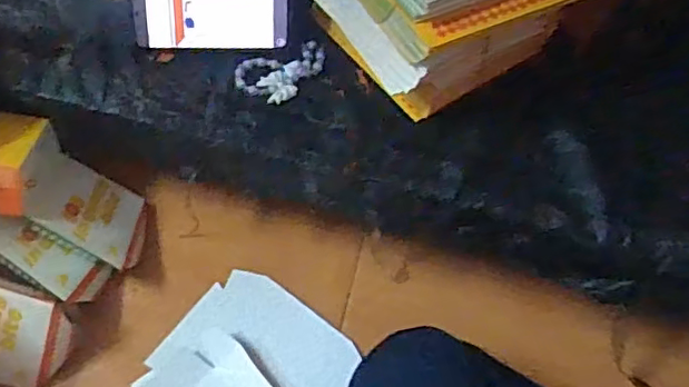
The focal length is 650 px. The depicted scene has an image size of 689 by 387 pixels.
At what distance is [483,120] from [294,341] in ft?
0.898

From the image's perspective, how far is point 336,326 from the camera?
67.0 centimetres

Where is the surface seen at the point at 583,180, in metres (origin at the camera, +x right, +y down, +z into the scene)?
(0.187, -0.013, 0.560)

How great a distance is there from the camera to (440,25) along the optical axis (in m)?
0.500

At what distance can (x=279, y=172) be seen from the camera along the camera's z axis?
1.902 feet

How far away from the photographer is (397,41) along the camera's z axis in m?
0.545

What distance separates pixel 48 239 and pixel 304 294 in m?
0.263

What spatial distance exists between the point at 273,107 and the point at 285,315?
0.208 metres

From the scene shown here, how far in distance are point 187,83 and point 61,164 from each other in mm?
155

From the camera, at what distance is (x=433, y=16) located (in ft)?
1.627

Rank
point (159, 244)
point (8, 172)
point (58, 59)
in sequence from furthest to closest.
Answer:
point (159, 244) → point (58, 59) → point (8, 172)

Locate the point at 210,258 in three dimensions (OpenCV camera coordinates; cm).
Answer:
(-14.2, 6.8, 68.2)

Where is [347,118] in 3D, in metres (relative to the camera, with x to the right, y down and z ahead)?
(0.001, -0.070, 0.599)

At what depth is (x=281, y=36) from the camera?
625 millimetres

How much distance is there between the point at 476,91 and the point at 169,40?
296 mm

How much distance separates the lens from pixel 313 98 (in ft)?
1.988

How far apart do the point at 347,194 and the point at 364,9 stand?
0.164m

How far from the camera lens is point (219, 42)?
620mm

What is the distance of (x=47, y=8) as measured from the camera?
2.103 ft

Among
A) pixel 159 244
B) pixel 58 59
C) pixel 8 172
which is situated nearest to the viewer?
pixel 8 172

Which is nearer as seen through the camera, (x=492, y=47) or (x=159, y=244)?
(x=492, y=47)

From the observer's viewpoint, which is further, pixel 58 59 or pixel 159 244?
pixel 159 244

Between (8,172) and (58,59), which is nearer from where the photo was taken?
(8,172)
